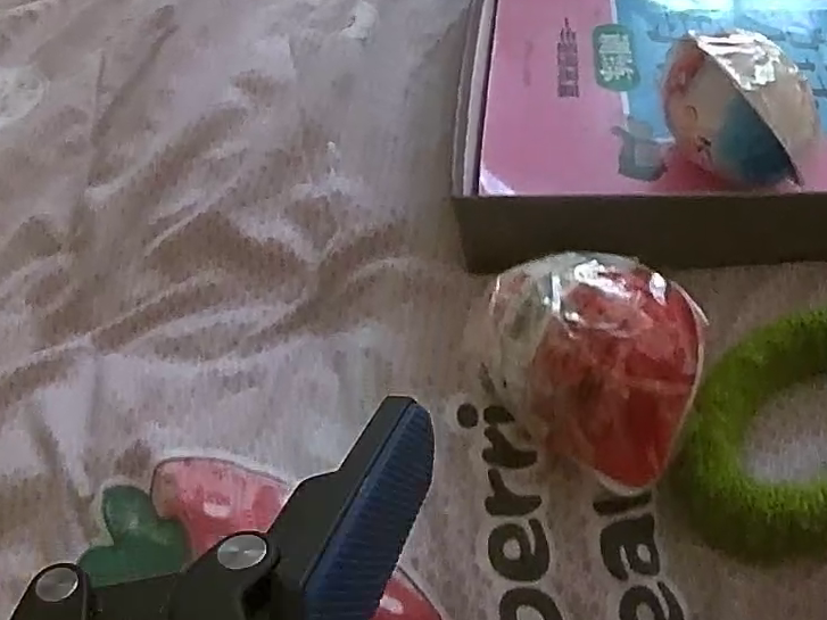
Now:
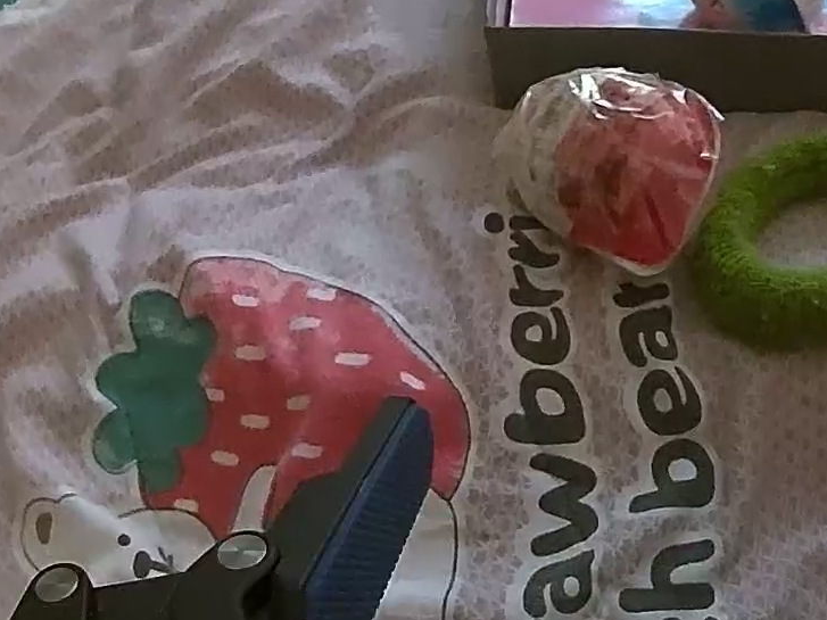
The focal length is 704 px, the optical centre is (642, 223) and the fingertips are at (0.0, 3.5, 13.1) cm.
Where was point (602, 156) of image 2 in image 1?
[577, 379]
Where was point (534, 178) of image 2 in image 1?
[506, 386]
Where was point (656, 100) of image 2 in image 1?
[634, 311]
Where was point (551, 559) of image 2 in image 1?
out of view
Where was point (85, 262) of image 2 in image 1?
[54, 446]
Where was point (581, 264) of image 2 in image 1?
[559, 466]
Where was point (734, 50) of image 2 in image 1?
[721, 211]
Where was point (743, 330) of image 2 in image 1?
[728, 545]
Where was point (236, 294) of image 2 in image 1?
[206, 501]
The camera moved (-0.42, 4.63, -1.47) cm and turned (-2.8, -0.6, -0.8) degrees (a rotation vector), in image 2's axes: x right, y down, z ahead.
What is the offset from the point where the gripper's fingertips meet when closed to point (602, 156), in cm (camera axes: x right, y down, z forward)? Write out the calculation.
Same point in image 1: (577, 379)
Lens distortion: small
With the camera's turn undone = (577, 379) rotated by (2.8, 0.6, 0.8) degrees = (583, 342)
Disparity in y = 342 − 156 = 186 px
Pixels from centre = 342 − 223 = 119 px
Depth = (focal length × move down − pixels from centre × move ahead) / disparity = (704 × 4.63 − 119 × (-1.47)) / 186 = (3259.52 − (-174.93)) / 186 = 3434.45 / 186 = 18.5 cm
Right of the camera = (x − centre x) × depth / focal length = (602 − 642) × 18.5 / 704 = -1.1 cm
Down from the camera = (y − centre y) × depth / focal length = (156 − 223) × 18.5 / 704 = -1.8 cm
Offset = (right, down, depth) − fingertips = (-1.1, -1.8, 18.5) − (0.0, 3.5, 13.1) = (-1.1, -5.3, 5.4) cm
Between the fingers? no
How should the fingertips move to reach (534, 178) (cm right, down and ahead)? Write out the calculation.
Same point in image 1: (506, 386)
Lens distortion: small
With the camera's turn undone = (506, 386) rotated by (2.8, 0.6, 0.8) degrees = (513, 348)
Disparity in y = 348 − 178 = 170 px
Pixels from centre = 348 − 223 = 125 px
Depth = (focal length × move down − pixels from centre × move ahead) / disparity = (704 × 4.63 − 125 × (-1.47)) / 170 = (3259.52 − (-183.75)) / 170 = 3443.27 / 170 = 20.3 cm
Right of the camera = (x − centre x) × depth / focal length = (534 − 642) × 20.3 / 704 = -3.1 cm
Down from the camera = (y − centre y) × depth / focal length = (178 − 223) × 20.3 / 704 = -1.3 cm
Offset = (right, down, depth) − fingertips = (-3.1, -1.3, 20.3) − (0.0, 3.5, 13.1) = (-3.1, -4.8, 7.2) cm
Between the fingers? no
